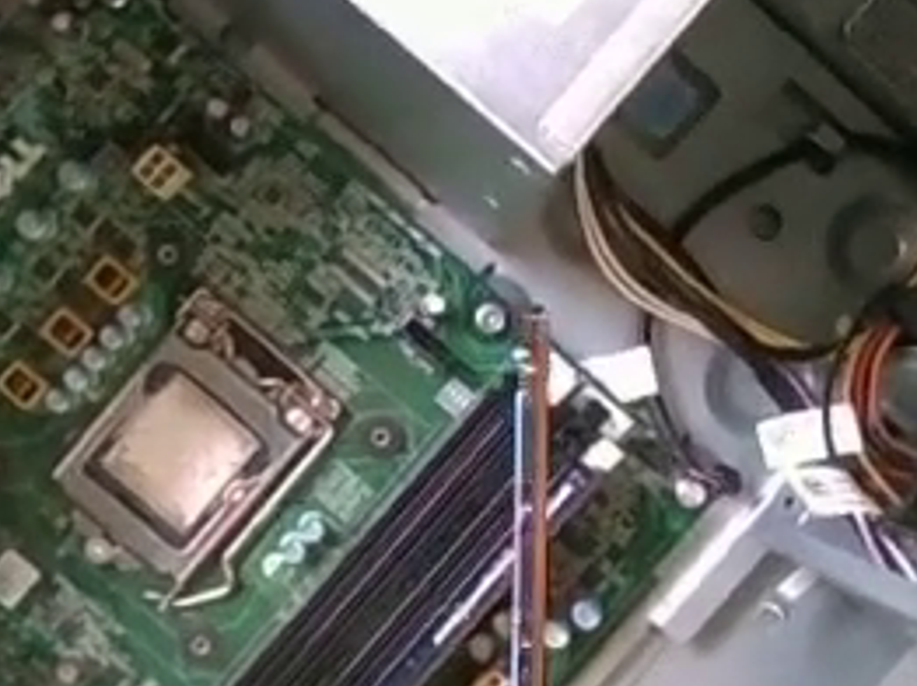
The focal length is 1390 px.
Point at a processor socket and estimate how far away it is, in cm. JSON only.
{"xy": [222, 421], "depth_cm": 36.9}
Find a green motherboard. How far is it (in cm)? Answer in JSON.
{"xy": [96, 379], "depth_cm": 37.1}
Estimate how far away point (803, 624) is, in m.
0.40
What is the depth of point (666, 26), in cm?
22.9
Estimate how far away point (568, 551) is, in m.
0.38
